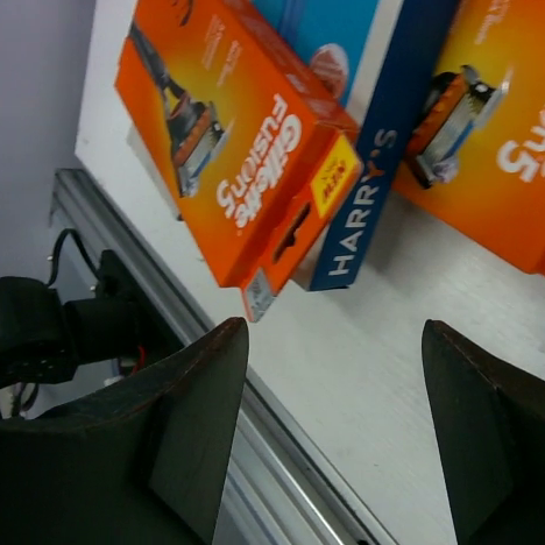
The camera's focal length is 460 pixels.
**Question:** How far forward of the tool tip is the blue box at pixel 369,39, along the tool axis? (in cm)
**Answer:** About 10.3 centimetres.

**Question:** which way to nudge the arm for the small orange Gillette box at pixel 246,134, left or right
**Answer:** Left!

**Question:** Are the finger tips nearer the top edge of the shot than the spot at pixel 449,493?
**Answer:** Yes.

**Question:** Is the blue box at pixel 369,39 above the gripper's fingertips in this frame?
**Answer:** Yes.

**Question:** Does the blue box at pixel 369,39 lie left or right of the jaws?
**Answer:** Confirmed: right.

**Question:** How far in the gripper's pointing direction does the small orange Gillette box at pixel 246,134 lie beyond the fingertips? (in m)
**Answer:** Roughly 0.093 metres ahead of the tips.

